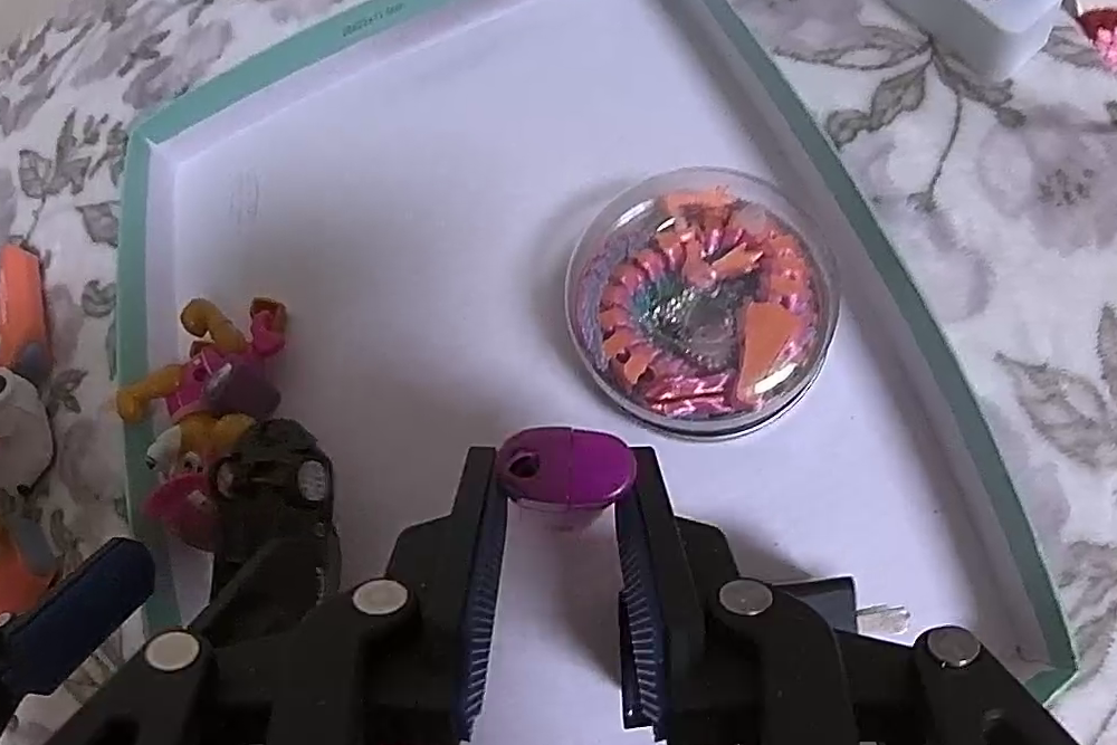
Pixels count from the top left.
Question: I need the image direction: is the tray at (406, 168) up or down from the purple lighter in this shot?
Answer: Up.

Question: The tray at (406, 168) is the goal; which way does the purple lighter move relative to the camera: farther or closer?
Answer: Farther.

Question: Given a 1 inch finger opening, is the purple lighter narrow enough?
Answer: Yes.

